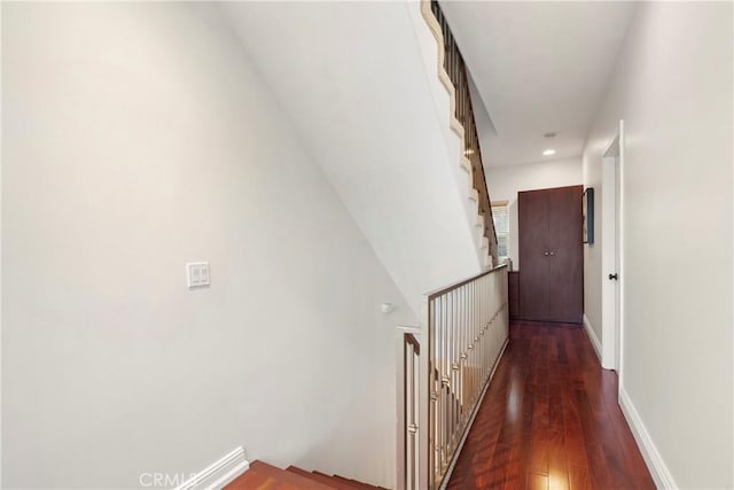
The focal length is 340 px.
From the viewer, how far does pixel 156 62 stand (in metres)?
1.64

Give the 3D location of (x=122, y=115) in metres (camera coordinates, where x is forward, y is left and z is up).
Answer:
(1.51, 1.08, 0.57)

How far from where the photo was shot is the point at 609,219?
3.12m

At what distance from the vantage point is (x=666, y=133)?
1617mm

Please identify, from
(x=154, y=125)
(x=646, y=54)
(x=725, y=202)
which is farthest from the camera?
(x=646, y=54)

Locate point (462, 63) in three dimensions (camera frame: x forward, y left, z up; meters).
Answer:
(2.82, -0.78, 1.48)

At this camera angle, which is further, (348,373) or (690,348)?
(348,373)

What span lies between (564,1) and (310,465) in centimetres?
360

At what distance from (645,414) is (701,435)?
79 cm

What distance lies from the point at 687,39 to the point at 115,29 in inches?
94.7

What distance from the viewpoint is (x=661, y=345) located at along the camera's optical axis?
170 centimetres

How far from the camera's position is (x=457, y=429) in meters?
1.99

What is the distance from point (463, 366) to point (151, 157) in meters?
2.08

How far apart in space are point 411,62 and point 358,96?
0.43 meters

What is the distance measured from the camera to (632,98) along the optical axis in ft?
7.39

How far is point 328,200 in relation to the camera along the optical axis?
283 cm

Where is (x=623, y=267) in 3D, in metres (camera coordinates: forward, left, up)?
(2.41, -1.80, -0.16)

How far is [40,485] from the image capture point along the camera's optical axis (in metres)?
1.25

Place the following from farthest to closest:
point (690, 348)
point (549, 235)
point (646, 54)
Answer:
point (549, 235)
point (646, 54)
point (690, 348)

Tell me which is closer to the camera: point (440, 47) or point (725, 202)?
point (725, 202)

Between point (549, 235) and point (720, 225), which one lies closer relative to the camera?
point (720, 225)

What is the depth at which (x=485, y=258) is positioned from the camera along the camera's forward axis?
3402mm

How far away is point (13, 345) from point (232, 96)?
60.6 inches
